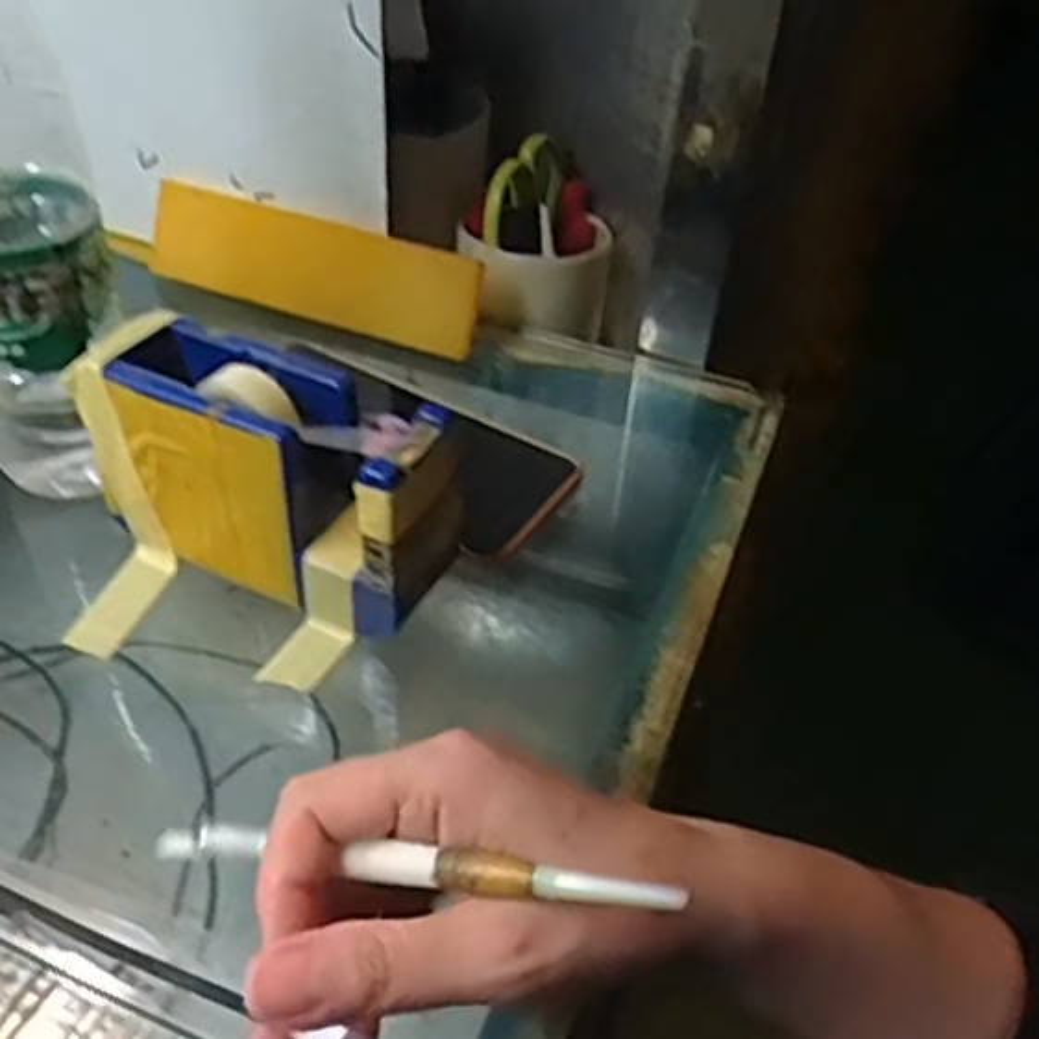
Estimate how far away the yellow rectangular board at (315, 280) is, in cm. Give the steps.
Edge pixels: (153, 227), (477, 314)
Physical size ≈ 17.7 cm
Apparent size = √((477 - 153)² + (314 - 227)²) = 335 px
Focal length ≈ 1040 px
Distance from the camera = focal length × physical size / apparent size = 1040 × 17.7 / 335 = 54.9 cm
